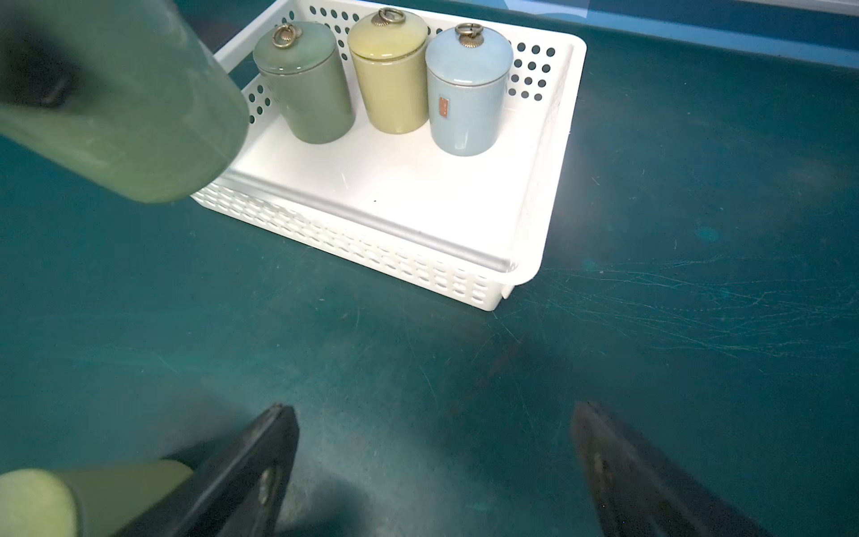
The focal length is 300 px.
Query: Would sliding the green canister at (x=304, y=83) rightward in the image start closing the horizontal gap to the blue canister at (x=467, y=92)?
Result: yes
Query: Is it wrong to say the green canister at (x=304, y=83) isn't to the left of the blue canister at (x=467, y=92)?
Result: yes
